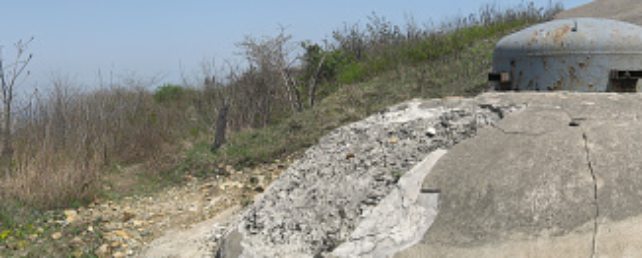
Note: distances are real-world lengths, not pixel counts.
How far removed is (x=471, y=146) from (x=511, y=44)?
4.27ft

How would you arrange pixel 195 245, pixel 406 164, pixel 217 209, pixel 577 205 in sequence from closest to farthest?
pixel 577 205, pixel 406 164, pixel 195 245, pixel 217 209

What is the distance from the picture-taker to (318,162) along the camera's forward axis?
528cm

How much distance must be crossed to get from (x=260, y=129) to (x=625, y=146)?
792 centimetres

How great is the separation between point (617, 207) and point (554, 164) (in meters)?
0.42

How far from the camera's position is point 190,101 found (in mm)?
13987

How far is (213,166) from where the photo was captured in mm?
9105

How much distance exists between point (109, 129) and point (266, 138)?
93.8 inches

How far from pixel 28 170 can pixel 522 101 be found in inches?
213

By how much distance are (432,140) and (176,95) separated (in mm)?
11862

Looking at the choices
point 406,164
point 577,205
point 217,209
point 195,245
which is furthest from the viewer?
point 217,209

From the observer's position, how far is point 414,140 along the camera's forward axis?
4803 millimetres

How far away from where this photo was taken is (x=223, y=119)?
10.3 m

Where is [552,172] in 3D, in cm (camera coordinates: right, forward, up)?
(135, 394, -25)

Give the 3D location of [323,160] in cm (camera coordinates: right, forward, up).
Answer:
(3, 524, -24)

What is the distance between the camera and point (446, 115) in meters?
4.89

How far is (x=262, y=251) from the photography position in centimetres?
464

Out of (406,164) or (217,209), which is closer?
(406,164)

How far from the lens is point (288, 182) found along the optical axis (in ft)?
17.5

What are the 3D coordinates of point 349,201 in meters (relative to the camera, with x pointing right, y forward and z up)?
(0.19, 4.54, -0.48)

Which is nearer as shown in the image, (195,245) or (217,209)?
(195,245)

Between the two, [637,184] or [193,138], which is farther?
[193,138]

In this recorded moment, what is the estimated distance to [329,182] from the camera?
4860 millimetres
